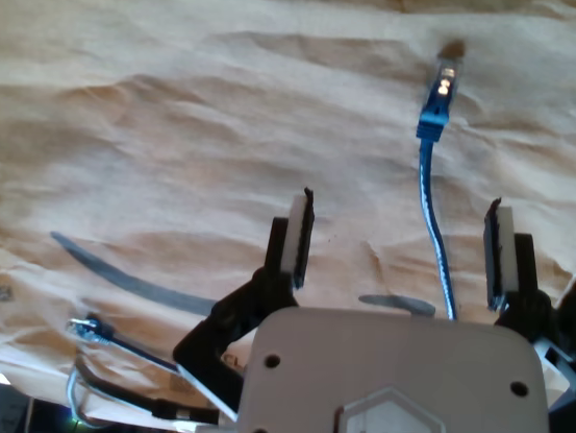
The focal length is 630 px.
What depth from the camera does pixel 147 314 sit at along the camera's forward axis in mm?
500

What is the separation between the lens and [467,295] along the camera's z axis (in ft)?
1.404

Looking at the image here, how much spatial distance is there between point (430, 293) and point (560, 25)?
221 millimetres

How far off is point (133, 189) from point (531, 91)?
22.8 cm

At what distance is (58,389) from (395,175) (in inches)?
16.47

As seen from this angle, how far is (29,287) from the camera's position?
1.611 ft

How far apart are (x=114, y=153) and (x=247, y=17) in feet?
0.446

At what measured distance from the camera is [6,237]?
44.7 centimetres

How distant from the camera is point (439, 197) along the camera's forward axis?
0.361 metres

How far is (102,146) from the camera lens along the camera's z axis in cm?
35.8

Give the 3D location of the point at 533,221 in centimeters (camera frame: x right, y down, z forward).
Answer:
(13.8, 0.3, 36.2)

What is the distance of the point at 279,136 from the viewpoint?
333mm

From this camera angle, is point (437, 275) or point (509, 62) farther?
point (437, 275)

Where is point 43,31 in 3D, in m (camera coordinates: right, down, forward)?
(-0.111, -0.083, 0.287)

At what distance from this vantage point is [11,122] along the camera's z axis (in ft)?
1.161

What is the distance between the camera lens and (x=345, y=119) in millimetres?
318

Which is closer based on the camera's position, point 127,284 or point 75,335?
point 127,284

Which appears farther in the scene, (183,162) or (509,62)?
(183,162)

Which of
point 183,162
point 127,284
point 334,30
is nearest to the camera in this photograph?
point 334,30

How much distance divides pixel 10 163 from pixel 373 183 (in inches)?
8.58

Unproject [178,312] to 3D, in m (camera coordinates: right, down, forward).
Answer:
(-0.085, 0.074, 0.491)

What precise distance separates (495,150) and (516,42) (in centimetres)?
7.3

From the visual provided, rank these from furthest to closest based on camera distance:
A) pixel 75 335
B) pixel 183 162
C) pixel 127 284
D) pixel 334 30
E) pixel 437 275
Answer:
pixel 75 335, pixel 127 284, pixel 437 275, pixel 183 162, pixel 334 30
